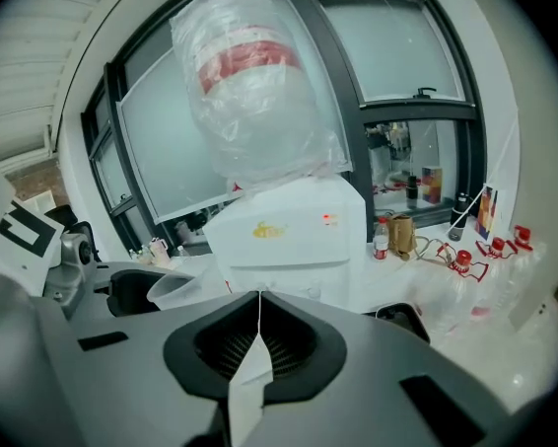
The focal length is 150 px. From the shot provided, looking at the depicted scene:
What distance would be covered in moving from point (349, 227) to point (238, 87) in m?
0.277

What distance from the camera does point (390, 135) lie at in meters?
0.765

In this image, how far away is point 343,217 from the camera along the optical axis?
0.687 feet

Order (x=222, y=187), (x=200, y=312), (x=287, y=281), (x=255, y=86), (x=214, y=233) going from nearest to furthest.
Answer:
(x=200, y=312) < (x=255, y=86) < (x=214, y=233) < (x=287, y=281) < (x=222, y=187)

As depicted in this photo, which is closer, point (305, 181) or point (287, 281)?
point (305, 181)

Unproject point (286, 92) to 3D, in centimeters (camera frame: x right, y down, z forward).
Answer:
(1.6, -20.8, 19.2)

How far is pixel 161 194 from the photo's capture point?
102.9 cm

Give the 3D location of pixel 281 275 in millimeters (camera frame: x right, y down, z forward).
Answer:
(7, 120, 332)

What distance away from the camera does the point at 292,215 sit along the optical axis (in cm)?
22.4

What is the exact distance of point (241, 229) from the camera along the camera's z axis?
0.255 m

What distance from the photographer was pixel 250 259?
0.913 feet

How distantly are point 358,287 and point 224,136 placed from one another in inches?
14.58

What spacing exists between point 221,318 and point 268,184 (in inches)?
9.95

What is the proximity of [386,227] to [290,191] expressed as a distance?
0.556m

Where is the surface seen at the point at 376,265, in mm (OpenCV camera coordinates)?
(468, 202, 647)

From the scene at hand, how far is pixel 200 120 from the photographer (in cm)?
22.7

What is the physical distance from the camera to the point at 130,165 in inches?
35.38

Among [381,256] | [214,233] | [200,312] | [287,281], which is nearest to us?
[200,312]

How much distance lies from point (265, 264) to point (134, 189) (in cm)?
146.3

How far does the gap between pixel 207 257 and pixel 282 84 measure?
117.5cm

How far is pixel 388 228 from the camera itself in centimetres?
62.6

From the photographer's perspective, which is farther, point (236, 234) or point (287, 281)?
point (287, 281)

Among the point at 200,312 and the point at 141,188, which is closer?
the point at 200,312
